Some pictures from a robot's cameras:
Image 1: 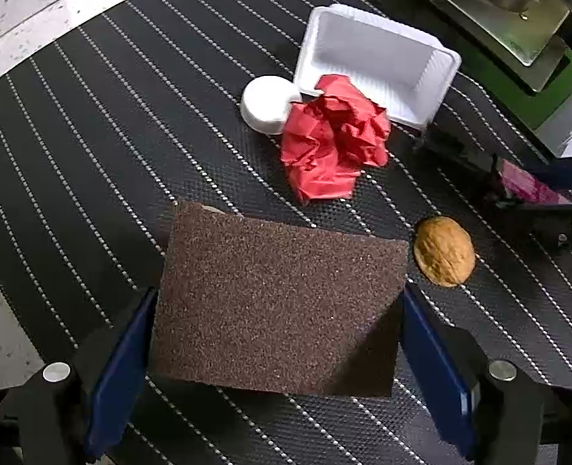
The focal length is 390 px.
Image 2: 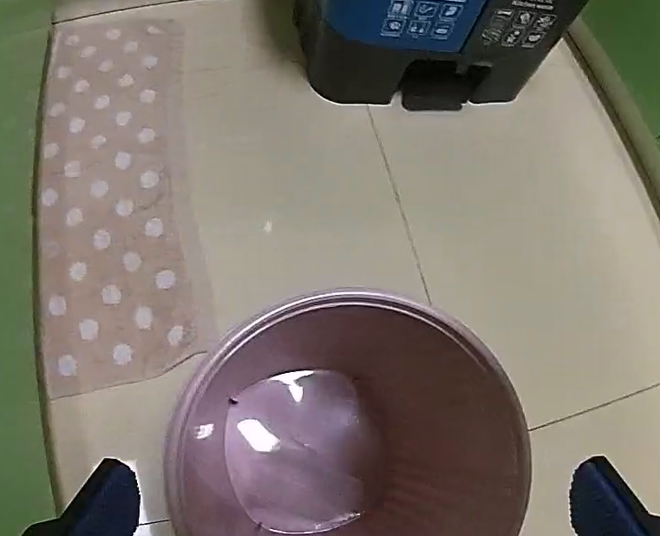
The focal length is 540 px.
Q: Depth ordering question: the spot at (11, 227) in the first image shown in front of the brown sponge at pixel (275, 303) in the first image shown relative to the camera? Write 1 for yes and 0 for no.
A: 0
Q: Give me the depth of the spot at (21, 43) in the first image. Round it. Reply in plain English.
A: In camera coordinates, the spot at (21, 43) in the first image has a depth of 21cm.
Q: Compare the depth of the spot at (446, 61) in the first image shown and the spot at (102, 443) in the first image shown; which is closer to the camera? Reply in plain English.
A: Checking the spot at (446, 61) in the first image shown against the spot at (102, 443) in the first image shown, the one with less depth is the spot at (102, 443) in the first image shown.
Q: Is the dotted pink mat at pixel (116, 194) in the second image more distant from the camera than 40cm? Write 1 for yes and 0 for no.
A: 1
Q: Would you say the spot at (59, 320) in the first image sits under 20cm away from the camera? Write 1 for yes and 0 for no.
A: 1
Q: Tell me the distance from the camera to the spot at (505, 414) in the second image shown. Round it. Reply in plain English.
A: The spot at (505, 414) in the second image shown sits 30cm from the camera.
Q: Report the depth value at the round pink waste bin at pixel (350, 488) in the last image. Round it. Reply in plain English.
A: Relative to the camera, the round pink waste bin at pixel (350, 488) in the last image sits at a depth of 45cm.
